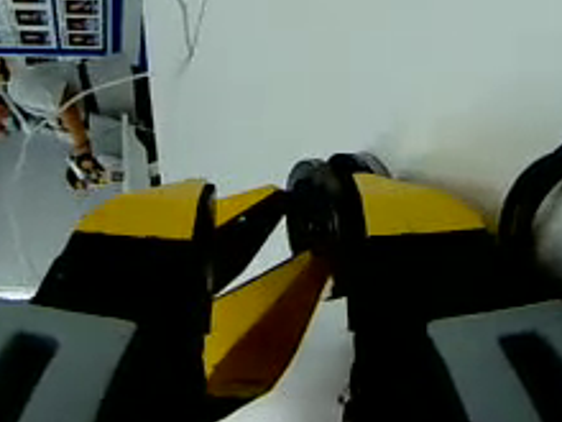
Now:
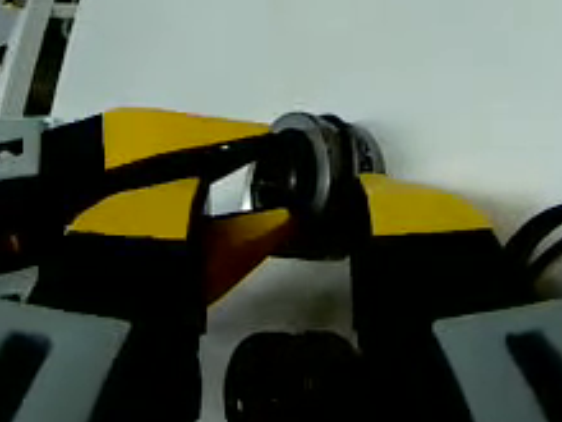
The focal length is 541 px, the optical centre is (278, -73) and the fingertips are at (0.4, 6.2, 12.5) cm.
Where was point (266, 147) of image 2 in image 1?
[285, 203]
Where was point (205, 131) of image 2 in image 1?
[235, 206]
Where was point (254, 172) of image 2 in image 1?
[286, 229]
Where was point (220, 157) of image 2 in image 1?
[253, 223]
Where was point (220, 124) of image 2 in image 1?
[249, 195]
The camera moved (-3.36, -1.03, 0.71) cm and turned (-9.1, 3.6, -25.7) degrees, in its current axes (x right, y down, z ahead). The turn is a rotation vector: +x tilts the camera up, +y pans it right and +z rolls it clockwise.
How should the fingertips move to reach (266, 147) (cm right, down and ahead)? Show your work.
Match in image 1: (285, 203)
Lens distortion: too large to triangulate
Depth ≈ 13.8 cm
Right of the camera ≈ -0.3 cm
Down from the camera ≈ 5.9 cm
From the fingertips = (right, down, depth) − fingertips = (-0.3, 5.9, 13.8) − (0.4, 6.2, 12.5) = (-0.7, -0.3, 1.3) cm
Between the fingers? maybe
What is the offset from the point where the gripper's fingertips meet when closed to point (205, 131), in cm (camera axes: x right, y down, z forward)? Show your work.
Match in image 1: (235, 206)
Lens distortion: too large to triangulate
Depth ≈ 14.0 cm
Right of the camera ≈ -2.0 cm
Down from the camera ≈ 5.6 cm
From the fingertips = (right, down, depth) − fingertips = (-2.0, 5.6, 14.0) − (0.4, 6.2, 12.5) = (-2.4, -0.6, 1.5) cm
Between the fingers? maybe
